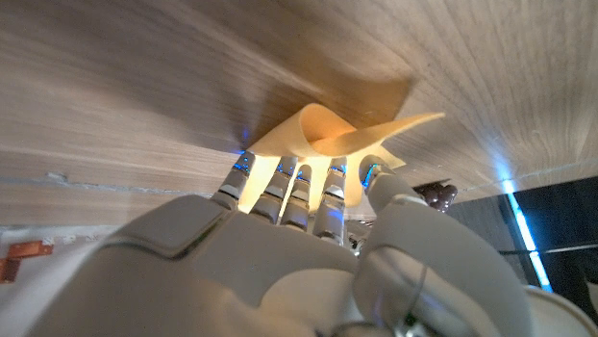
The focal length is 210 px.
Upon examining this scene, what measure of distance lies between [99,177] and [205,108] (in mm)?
120

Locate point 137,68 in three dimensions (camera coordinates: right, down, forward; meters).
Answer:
(-0.062, -0.035, 0.084)

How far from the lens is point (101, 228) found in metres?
0.304

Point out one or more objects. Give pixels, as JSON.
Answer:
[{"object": "felt sheet", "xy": [331, 135]}]

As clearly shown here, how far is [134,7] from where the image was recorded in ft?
0.215

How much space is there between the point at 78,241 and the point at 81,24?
439mm

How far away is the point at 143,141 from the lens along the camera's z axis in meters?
0.127

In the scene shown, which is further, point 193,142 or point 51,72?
point 193,142

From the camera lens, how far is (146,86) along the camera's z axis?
9.2cm

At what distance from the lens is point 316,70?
0.310 ft

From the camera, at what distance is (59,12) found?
0.213ft

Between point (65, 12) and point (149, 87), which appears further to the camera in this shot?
point (149, 87)

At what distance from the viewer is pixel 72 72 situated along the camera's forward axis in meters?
0.083

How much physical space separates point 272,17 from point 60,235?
434 mm

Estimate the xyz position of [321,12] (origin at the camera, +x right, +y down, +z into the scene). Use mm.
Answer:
(8, -48, 72)

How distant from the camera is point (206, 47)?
7.9 centimetres

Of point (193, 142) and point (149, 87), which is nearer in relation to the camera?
point (149, 87)

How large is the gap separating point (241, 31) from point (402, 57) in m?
0.067
